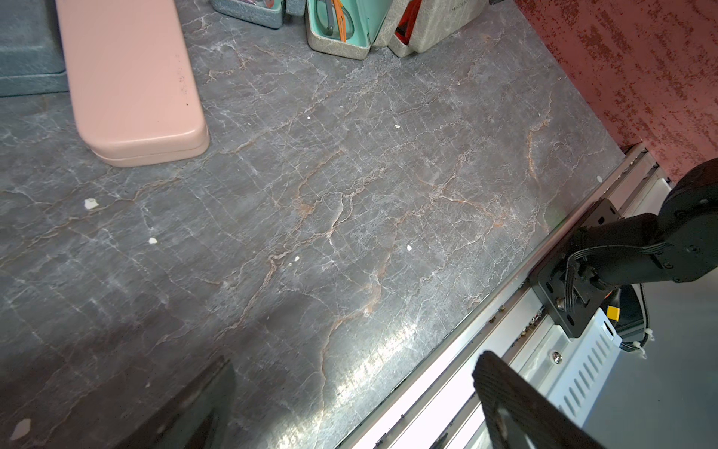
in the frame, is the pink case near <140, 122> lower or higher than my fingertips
The pink case near <140, 122> is higher in the frame.
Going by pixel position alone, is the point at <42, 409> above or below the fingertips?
In the image, the point at <42, 409> is below the fingertips.
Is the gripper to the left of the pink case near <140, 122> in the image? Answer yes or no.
No.
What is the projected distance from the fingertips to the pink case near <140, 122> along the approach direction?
The pink case near <140, 122> is 10.9 centimeters ahead.
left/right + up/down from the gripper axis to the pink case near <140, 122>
Move the gripper 13.8 centimeters left and 6.9 centimeters up.
